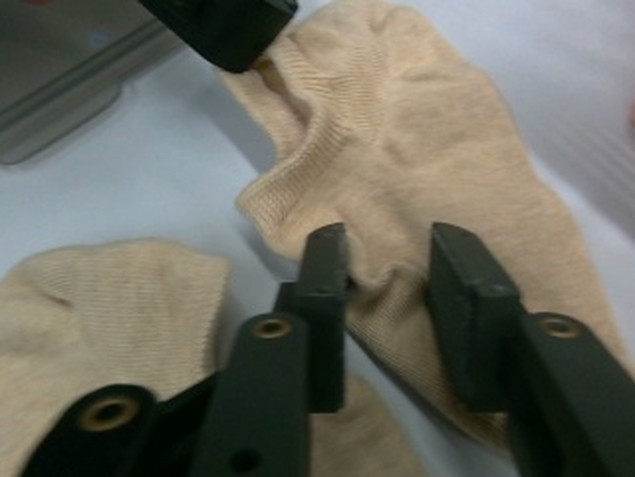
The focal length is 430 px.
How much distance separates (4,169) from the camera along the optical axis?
0.462 ft

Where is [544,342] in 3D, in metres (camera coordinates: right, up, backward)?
(0.034, -0.015, -0.061)

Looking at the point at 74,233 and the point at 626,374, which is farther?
the point at 74,233

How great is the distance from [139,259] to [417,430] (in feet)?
0.25

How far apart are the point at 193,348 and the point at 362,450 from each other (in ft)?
0.14

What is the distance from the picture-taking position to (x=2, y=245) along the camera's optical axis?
0.430 feet

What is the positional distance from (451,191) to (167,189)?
0.272 feet

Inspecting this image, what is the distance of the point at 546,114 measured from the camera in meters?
0.13

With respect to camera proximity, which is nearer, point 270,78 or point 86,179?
point 270,78

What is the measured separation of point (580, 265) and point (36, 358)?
0.428 feet

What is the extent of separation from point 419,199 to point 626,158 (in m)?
0.07

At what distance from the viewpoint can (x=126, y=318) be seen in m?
0.10

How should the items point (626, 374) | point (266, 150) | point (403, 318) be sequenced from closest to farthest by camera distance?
point (626, 374) → point (403, 318) → point (266, 150)

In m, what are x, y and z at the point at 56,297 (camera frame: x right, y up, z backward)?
(-0.064, -0.014, -0.111)

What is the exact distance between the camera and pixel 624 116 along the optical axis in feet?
0.41

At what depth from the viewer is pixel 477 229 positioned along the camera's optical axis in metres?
0.10

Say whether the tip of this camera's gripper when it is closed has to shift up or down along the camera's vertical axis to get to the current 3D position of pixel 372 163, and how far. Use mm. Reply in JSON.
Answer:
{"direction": "up", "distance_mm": 27}

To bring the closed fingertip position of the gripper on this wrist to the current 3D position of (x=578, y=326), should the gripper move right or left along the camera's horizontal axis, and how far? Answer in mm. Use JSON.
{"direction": "right", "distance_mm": 23}

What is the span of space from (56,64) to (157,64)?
0.03 m

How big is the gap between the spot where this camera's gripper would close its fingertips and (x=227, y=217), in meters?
0.05

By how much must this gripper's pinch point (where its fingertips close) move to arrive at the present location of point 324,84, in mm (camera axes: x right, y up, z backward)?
(-16, 48, -1)

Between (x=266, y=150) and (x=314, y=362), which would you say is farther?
(x=266, y=150)

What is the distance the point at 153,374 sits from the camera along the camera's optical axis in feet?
0.29

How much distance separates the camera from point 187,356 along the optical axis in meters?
0.09

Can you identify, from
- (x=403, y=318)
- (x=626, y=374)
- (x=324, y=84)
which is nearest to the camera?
(x=626, y=374)

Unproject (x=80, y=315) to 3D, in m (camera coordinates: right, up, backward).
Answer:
(-0.056, -0.018, -0.107)

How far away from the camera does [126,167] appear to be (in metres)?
0.14
